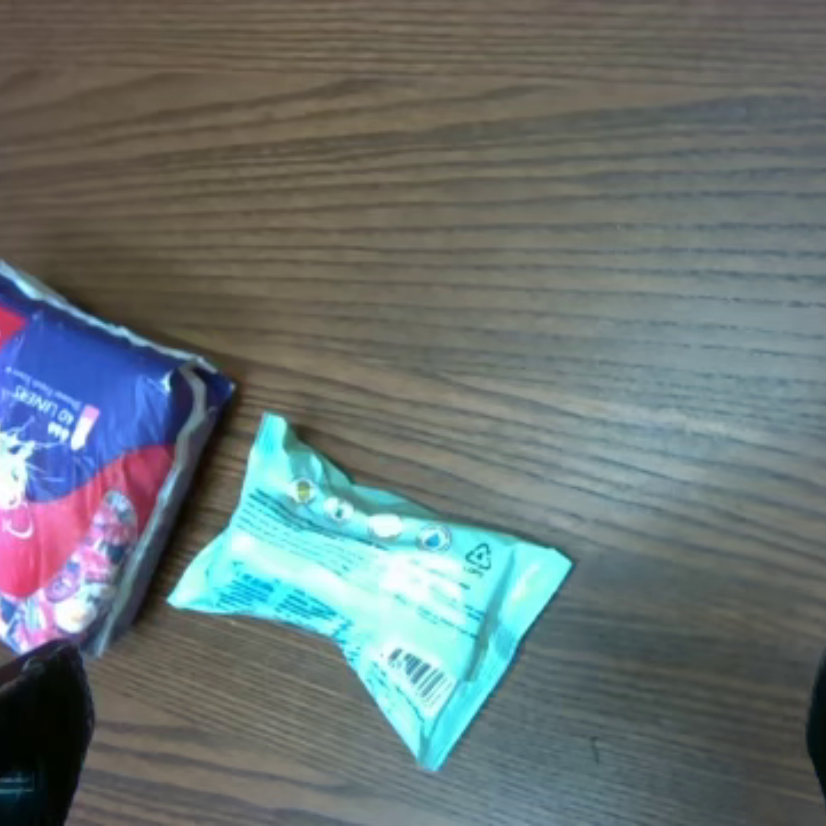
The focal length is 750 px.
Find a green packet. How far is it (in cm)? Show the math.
Location: (338, 560)
Endpoints: (228, 525), (506, 667)
Span in pixels = √((506 - 228)² + (667 - 525)²) = 312 px
Physical span ≈ 11.6 cm
Distance = focal length × physical span / span in pixels = 750 × 11.6 / 312 = 27.9 cm
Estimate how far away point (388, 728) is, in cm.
28.5
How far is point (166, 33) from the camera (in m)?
0.353
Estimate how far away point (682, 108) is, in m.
0.278
